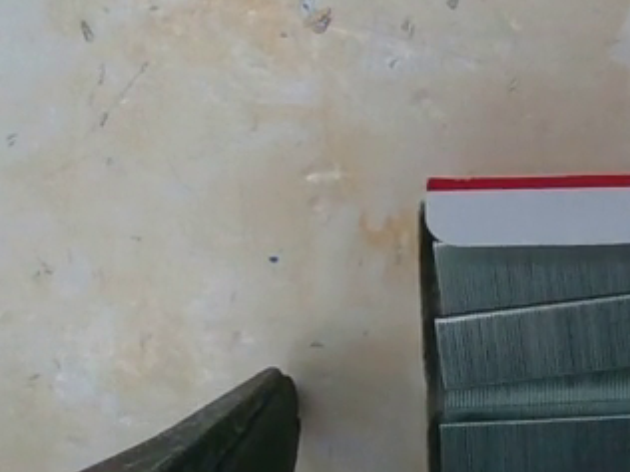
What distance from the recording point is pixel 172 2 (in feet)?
0.498

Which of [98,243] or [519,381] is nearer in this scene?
[519,381]

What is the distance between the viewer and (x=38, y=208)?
0.528ft

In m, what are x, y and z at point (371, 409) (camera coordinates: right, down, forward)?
(0.010, 0.031, 0.153)

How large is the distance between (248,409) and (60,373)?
0.164 ft

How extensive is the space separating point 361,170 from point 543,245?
34 mm

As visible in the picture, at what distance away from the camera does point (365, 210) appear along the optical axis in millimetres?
149

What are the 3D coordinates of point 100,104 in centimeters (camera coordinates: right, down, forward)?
(-3.4, -2.2, 15.7)

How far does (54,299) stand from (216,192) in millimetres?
34

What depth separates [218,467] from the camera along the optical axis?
4.48 inches

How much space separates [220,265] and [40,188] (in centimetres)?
3.3

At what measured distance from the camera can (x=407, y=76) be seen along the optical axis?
0.475 feet

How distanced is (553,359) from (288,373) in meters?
0.047

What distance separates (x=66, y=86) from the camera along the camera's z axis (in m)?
0.157

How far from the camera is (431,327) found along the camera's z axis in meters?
0.145

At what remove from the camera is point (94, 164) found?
6.22 inches

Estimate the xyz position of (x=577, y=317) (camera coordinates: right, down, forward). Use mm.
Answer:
(42, 13, 134)

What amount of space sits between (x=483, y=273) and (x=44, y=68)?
0.081m

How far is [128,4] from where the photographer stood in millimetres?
154
